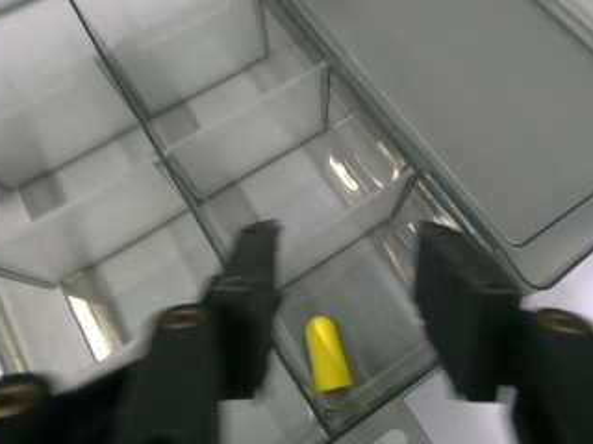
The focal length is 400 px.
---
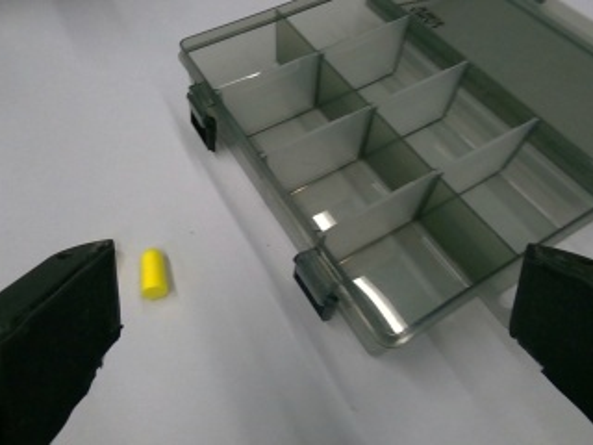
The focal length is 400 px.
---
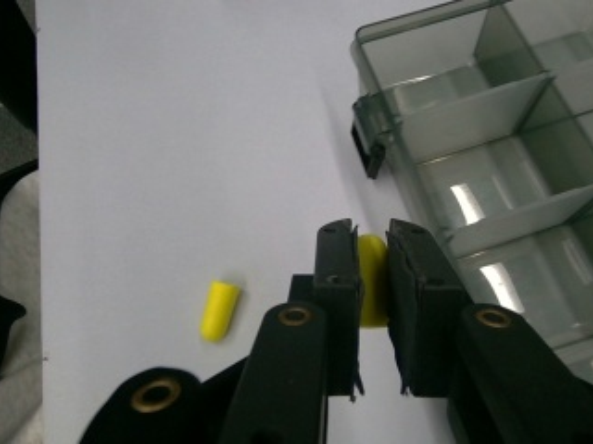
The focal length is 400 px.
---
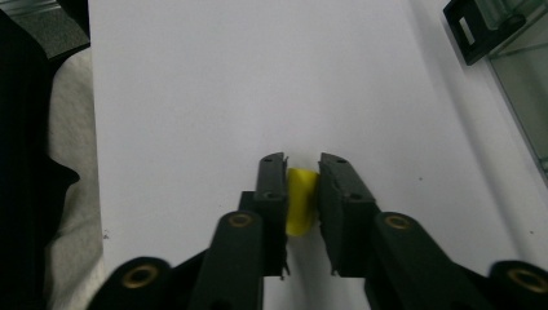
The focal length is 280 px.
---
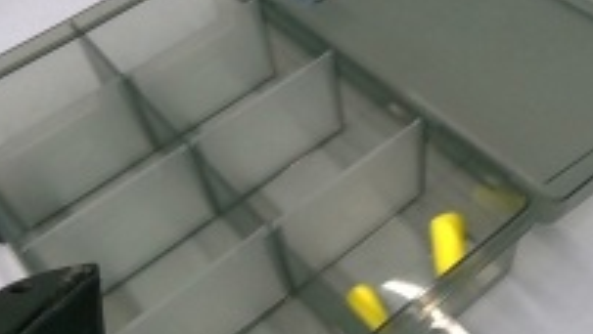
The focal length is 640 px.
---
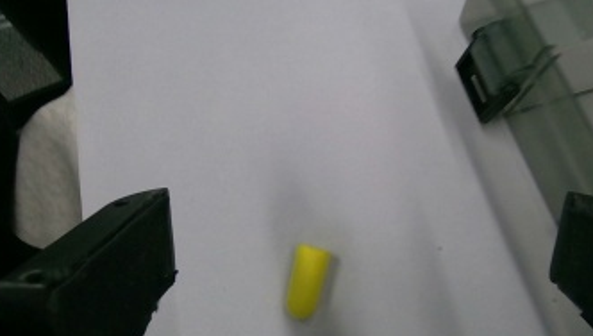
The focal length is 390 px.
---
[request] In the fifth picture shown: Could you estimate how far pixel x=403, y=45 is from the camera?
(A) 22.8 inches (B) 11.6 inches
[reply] (B) 11.6 inches
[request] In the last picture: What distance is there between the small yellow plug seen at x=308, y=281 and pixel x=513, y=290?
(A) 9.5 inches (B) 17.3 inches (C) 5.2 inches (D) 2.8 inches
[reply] (D) 2.8 inches
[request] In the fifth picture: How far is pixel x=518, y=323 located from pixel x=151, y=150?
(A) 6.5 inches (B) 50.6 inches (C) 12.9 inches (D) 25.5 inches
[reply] (A) 6.5 inches
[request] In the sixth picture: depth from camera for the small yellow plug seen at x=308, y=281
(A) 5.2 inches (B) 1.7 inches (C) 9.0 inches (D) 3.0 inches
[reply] (A) 5.2 inches
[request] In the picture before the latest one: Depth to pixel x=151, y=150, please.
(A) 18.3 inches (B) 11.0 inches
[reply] (B) 11.0 inches
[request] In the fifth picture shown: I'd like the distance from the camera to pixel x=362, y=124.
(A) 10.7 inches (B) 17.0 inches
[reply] (A) 10.7 inches
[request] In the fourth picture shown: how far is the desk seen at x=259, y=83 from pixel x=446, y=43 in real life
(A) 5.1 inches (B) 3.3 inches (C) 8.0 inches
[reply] (B) 3.3 inches
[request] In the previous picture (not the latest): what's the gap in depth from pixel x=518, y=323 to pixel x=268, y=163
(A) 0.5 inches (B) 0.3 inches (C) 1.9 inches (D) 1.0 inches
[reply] (C) 1.9 inches
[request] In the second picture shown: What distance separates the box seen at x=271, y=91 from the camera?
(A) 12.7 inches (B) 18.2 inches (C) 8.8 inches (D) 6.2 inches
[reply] (C) 8.8 inches
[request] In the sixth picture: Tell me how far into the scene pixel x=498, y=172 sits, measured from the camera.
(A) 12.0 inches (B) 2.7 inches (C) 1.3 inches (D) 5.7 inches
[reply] (D) 5.7 inches
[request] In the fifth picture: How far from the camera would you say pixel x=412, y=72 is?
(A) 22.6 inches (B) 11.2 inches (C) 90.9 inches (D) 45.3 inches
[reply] (B) 11.2 inches
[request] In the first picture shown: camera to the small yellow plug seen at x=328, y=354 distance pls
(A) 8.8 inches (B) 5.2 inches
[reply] (B) 5.2 inches
